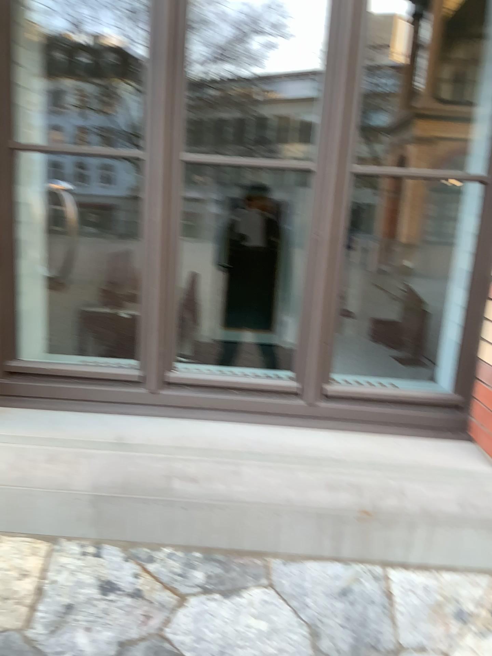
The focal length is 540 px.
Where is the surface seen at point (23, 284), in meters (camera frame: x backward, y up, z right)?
(-1.93, 0.13, -0.79)

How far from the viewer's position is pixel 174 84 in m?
1.77

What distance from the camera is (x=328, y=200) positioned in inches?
71.2

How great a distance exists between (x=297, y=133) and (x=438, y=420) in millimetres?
1139

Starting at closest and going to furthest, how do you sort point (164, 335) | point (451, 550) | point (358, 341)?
1. point (451, 550)
2. point (164, 335)
3. point (358, 341)

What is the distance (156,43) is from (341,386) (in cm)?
132

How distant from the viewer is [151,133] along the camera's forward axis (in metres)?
1.80

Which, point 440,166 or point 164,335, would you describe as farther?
point 440,166

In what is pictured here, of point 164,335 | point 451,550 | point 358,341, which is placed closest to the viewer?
point 451,550

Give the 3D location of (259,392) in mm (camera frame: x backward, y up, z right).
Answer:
(-1952, -257, 50)

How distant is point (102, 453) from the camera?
1730mm

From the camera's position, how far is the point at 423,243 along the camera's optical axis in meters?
3.99

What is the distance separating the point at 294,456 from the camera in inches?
69.0

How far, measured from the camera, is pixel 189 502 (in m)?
1.67

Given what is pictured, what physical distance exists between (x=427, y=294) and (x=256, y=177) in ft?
8.30

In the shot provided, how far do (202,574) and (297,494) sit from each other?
0.41m

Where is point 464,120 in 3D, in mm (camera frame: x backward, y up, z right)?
(-4078, 1508, 1647)

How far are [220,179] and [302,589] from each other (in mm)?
1374

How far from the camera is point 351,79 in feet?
5.87

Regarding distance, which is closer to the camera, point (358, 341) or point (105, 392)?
point (105, 392)

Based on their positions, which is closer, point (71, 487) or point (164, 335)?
point (71, 487)

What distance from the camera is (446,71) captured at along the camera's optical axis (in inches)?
154

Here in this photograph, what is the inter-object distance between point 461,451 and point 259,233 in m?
1.00
